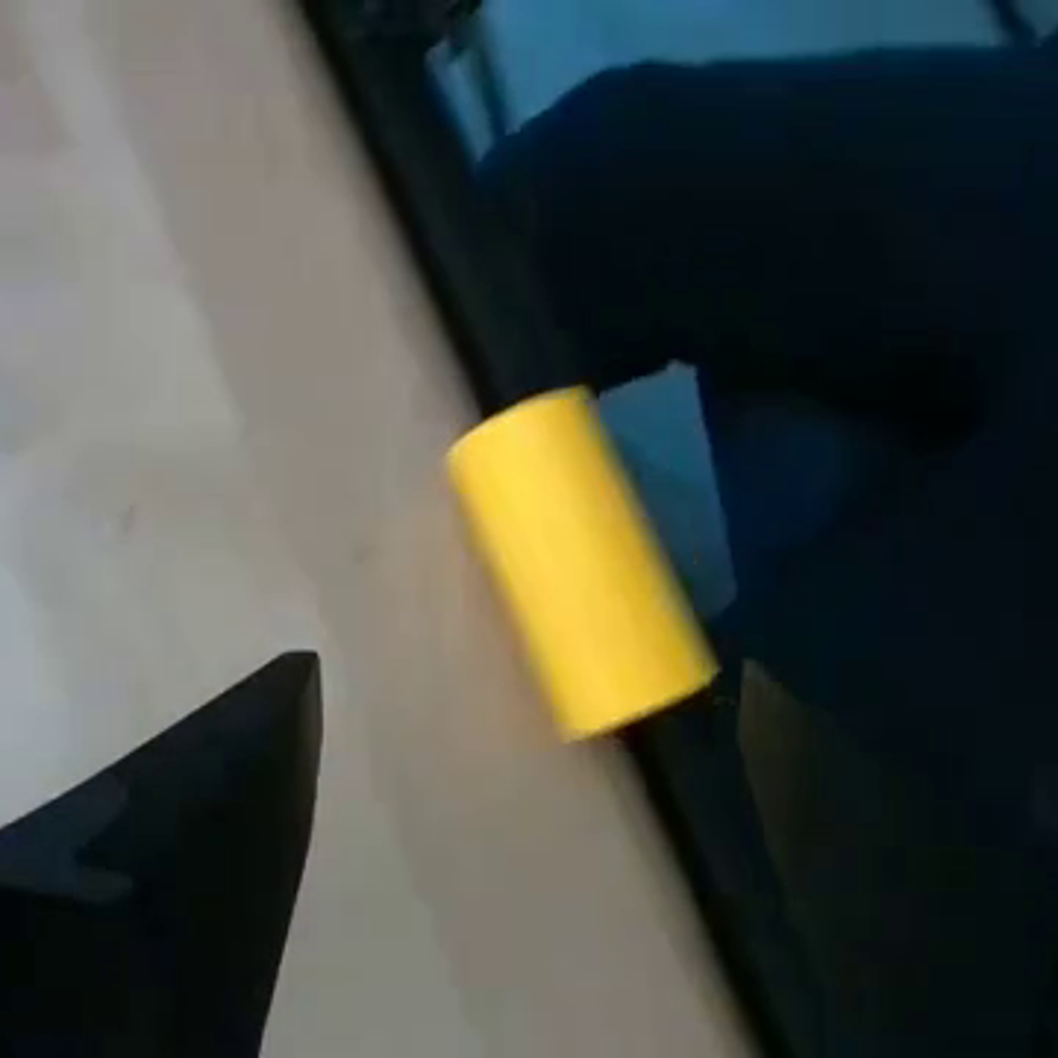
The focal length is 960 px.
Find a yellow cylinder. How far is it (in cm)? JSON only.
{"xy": [618, 648], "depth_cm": 17.5}
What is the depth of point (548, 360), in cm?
21.3
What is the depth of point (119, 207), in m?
0.200
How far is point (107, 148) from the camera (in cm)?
20.3
